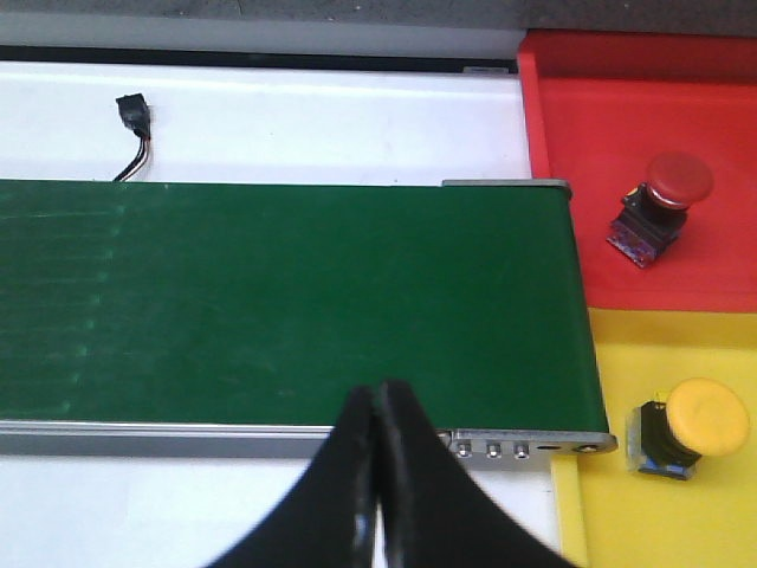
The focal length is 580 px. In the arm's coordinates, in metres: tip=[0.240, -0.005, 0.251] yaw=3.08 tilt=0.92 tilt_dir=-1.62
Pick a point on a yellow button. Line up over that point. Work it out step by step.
Yellow button: pixel (707, 419)
Going straight down, the gripper lands at: (397, 547)
Offset right in the picture ≈ 0.147 m
Offset up in the picture ≈ 0.052 m
Picture right, in the arm's axes = (cos(yaw), sin(yaw)) = (cos(3.08), sin(3.08)) = (-0.998, 0.062)
Picture up, in the arm's axes = (-sin(yaw), cos(yaw)) = (-0.062, -0.998)
Move = offset right · picture right + offset up · picture up = 0.147 · (-0.998, 0.062) + 0.052 · (-0.062, -0.998) = (-0.150, -0.043) m
Target = tip + move = (0.240, -0.005) + (-0.150, -0.043) = (0.090, -0.048) m
Length of the move = √((-0.150)² + (-0.043)²) = 0.156 m
Lined up to begin with (within 0.02 m)? 0.156 ≥ 0.02, so no
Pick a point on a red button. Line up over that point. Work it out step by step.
Red button: pixel (679, 178)
Going straight down, the gripper lands at: (397, 547)
Offset right in the picture ≈ 0.172 m
Offset up in the picture ≈ 0.196 m
Picture right, in the arm's axes = (cos(yaw), sin(yaw)) = (cos(3.08), sin(3.08)) = (-0.998, 0.062)
Picture up, in the arm's axes = (-sin(yaw), cos(yaw)) = (-0.062, -0.998)
Move = offset right · picture right + offset up · picture up = 0.172 · (-0.998, 0.062) + 0.196 · (-0.062, -0.998) = (-0.184, -0.185) m
Target = tip + move = (0.240, -0.005) + (-0.184, -0.185) = (0.056, -0.190) m
Length of the move = √((-0.184)² + (-0.185)²) = 0.261 m
Lined up to begin with (within 0.02 m)? 0.261 ≥ 0.02, so no
